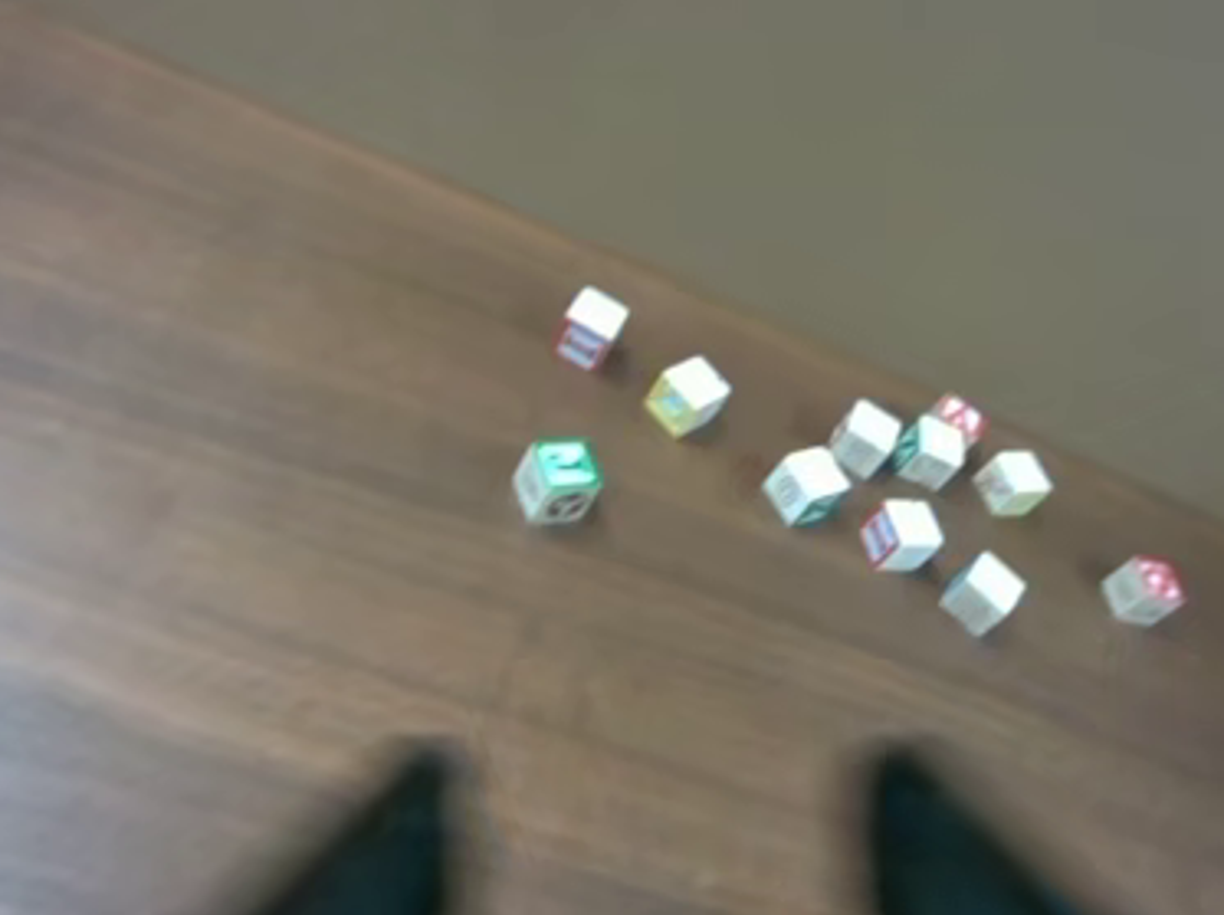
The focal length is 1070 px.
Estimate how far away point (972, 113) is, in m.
0.593
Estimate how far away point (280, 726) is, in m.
0.414
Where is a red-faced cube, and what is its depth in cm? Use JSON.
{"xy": [592, 326], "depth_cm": 59.5}
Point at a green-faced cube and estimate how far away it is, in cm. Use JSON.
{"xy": [556, 473], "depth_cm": 51.4}
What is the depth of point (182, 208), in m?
0.565
